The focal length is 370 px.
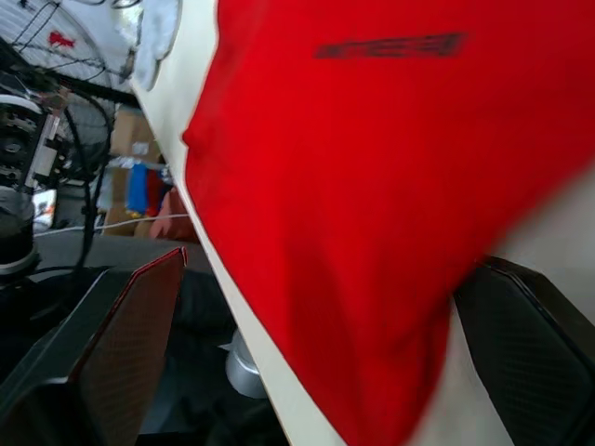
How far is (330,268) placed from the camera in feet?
0.37

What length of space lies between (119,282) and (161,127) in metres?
0.37

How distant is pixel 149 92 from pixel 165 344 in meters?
0.47

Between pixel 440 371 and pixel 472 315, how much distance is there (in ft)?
0.06

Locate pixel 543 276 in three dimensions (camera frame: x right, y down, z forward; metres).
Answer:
(0.048, 0.011, 0.071)

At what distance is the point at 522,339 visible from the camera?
0.07 meters

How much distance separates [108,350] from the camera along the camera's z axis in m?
0.06

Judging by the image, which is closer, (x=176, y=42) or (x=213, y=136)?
(x=213, y=136)

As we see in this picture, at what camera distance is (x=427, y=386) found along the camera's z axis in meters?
0.09

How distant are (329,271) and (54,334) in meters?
0.07

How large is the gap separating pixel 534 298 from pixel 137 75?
576 millimetres

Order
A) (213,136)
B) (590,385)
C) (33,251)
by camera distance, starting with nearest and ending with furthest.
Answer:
(590,385), (213,136), (33,251)

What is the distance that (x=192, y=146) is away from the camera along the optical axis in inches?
10.73

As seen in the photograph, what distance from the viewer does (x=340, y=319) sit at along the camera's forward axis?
0.351 ft

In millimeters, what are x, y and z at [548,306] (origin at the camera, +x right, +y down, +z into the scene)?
(45, 15, 64)

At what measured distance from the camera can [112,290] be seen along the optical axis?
0.225 feet

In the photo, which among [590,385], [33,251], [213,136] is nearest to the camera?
[590,385]

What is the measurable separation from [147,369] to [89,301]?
0.065 ft

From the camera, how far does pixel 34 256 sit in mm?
357

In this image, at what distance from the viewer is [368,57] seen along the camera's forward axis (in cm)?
11.6

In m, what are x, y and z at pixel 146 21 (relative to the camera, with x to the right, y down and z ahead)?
(-0.207, -0.272, 0.491)

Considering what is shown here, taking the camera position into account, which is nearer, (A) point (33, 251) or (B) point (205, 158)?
(B) point (205, 158)
